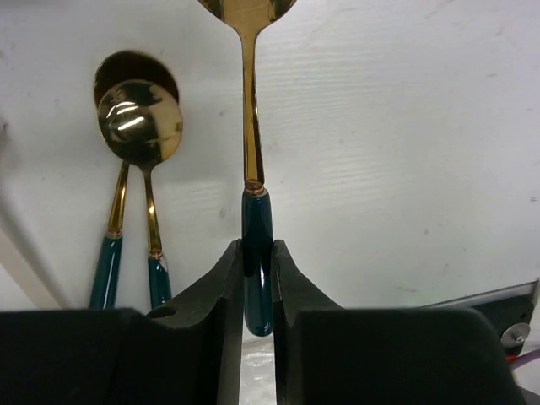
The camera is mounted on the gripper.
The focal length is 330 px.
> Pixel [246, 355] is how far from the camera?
approx. 0.258 m
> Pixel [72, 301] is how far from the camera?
approx. 0.213 m
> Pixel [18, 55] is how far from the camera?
approx. 0.154 m
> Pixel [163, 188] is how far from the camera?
approx. 0.194 m
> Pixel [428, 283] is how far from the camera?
approx. 0.269 m
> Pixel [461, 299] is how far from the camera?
approx. 0.285 m
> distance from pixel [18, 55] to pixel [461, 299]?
approx. 0.346 m
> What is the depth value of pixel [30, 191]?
approx. 0.180 m
